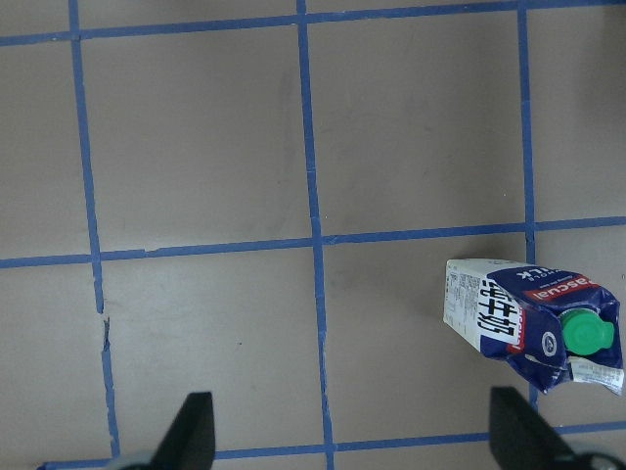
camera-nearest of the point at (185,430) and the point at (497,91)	point at (185,430)
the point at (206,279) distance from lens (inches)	19.9
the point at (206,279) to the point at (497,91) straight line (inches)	14.9
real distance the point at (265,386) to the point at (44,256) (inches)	11.2
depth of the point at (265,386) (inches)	20.3
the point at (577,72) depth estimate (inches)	19.3
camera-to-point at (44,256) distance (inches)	19.7
